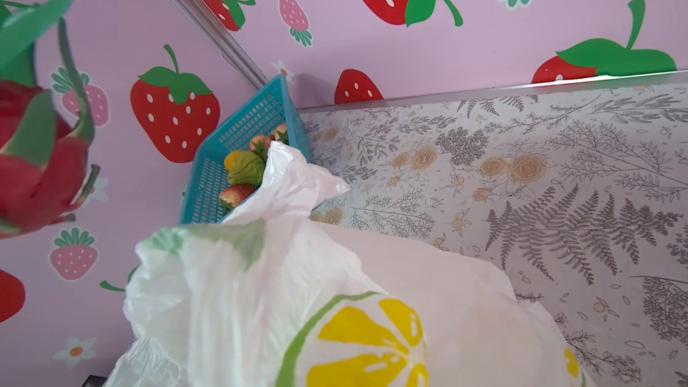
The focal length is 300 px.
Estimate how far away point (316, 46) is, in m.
0.59
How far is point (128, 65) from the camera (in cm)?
59.7
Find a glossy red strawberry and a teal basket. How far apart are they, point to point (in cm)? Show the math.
Glossy red strawberry: pixel (173, 103), depth ≈ 66.1 cm
Teal basket: pixel (270, 108), depth ≈ 67.8 cm
Difference in the image plane ≈ 21.0 cm
Depth difference = 67.8 − 66.1 = 1.7 cm
Total distance = √(difference in the image plane² + depth difference²) = √(21.0² + 1.7²) = 21.1 cm
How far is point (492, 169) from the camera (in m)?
0.37
